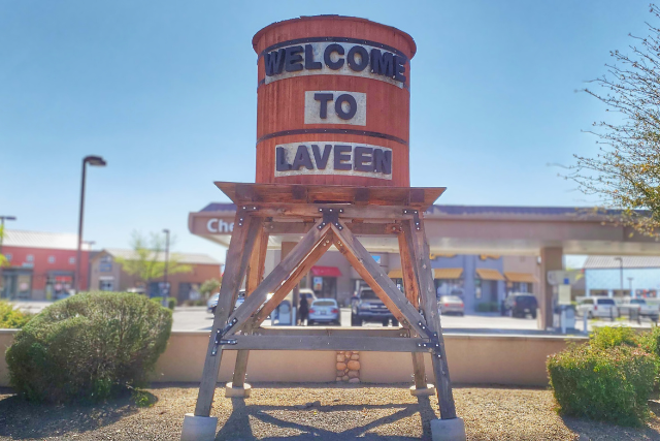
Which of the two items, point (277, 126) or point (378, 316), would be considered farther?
point (378, 316)

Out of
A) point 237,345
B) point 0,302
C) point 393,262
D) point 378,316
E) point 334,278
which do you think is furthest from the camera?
point 334,278

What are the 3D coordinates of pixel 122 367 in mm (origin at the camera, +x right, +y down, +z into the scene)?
(-3257, 2295, 9000)

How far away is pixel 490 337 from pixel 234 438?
5.95 meters

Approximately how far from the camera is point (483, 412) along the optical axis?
26.4ft

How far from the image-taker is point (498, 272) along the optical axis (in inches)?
1852

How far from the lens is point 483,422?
747cm

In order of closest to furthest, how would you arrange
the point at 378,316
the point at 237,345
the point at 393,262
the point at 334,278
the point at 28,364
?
the point at 237,345, the point at 28,364, the point at 393,262, the point at 378,316, the point at 334,278

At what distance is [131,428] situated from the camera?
23.8ft

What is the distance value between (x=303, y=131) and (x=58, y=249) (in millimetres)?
62640

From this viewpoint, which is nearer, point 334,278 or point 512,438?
point 512,438

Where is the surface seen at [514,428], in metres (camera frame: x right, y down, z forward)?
(2.33, 2.62, 7.26)

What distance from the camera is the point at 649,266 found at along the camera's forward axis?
6153 centimetres

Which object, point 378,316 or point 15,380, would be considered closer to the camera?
point 15,380

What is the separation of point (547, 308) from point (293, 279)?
62.3ft

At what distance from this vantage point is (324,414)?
783 centimetres

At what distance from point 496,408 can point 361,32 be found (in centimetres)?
560

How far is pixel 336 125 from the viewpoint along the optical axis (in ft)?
23.6

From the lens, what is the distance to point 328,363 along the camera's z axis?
10547 mm

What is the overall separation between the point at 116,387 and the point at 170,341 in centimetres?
181

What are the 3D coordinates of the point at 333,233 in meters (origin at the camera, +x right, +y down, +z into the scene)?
(0.05, 0.18, 7.73)

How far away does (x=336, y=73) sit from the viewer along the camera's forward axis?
727cm

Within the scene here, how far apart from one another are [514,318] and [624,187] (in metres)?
29.6
